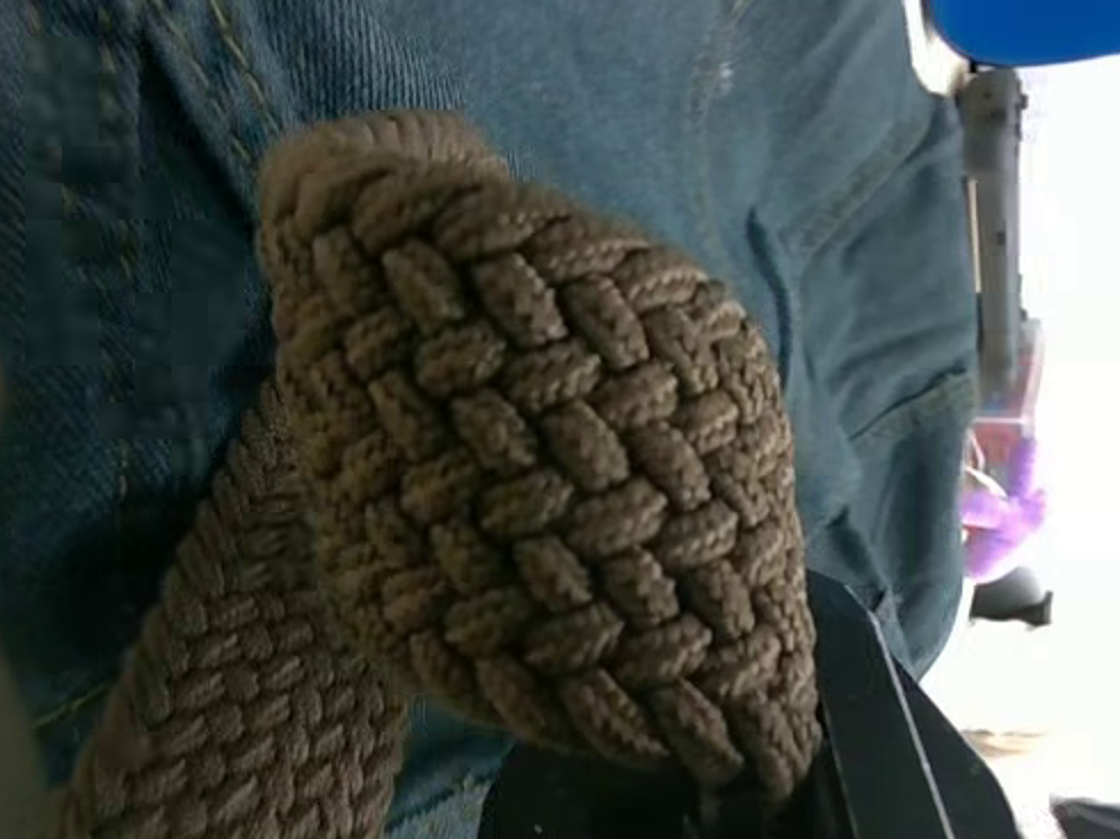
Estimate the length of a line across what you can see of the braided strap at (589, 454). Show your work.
True size ≈ 3.3 cm
Edges: (308, 491), (786, 429)
Size in pixels = sqrt((786 - 308)^2 + (491 - 429)^2) = 482 px
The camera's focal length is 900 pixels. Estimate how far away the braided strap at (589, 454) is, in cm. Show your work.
Depth = focal length * true size / size in pixels = 900 * 3.3 / 482 = 6.2 cm
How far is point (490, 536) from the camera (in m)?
0.056
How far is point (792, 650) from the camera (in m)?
0.063
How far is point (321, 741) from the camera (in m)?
0.095
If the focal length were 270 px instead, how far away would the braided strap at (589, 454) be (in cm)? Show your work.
Depth = focal length * true size / size in pixels = 270 * 3.3 / 482 = 1.8 cm
